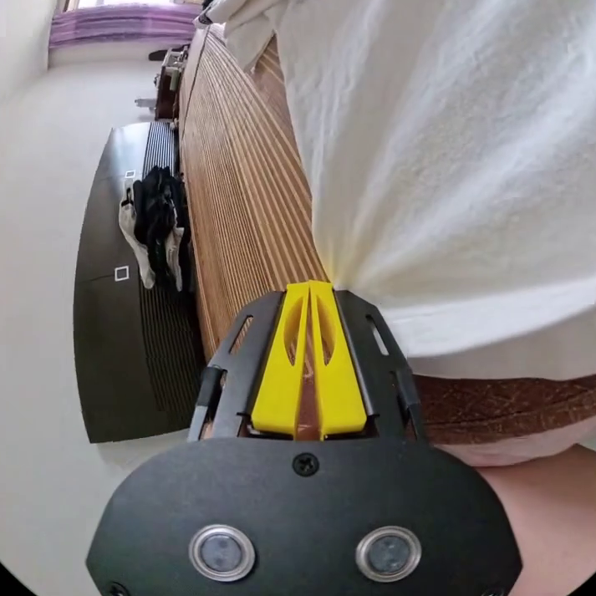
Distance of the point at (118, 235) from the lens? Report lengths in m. 1.121
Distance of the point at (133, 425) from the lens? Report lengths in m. 0.841
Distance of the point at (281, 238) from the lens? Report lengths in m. 0.253
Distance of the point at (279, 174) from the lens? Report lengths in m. 0.242
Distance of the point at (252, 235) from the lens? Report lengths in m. 0.321
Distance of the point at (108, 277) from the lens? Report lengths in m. 1.026
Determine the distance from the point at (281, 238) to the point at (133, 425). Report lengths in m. 1.147
